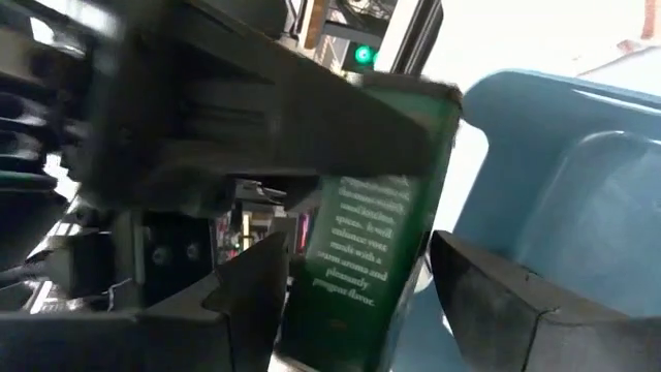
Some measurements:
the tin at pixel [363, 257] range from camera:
8 centimetres.
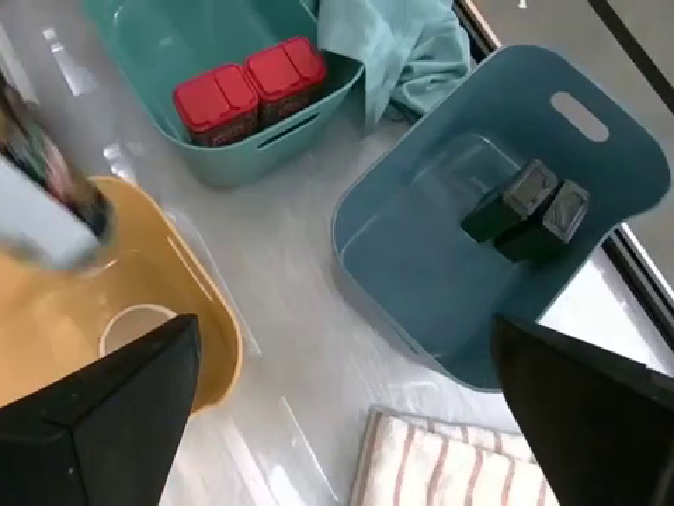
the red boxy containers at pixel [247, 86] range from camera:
38 centimetres.
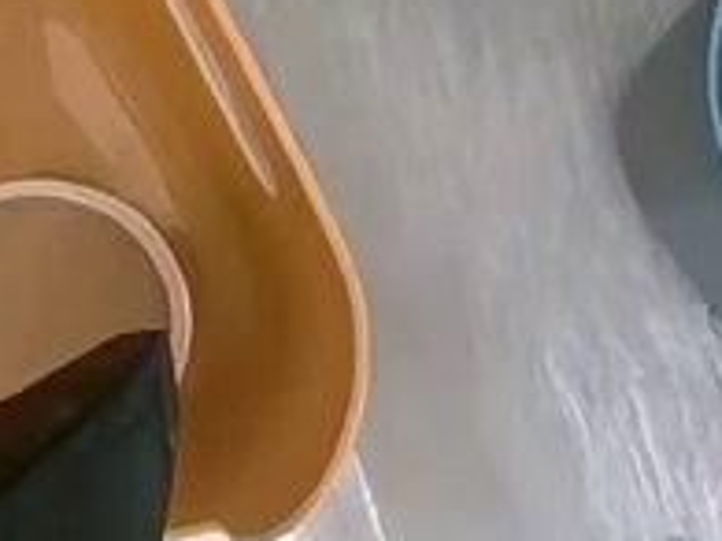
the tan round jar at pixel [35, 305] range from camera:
25 centimetres.
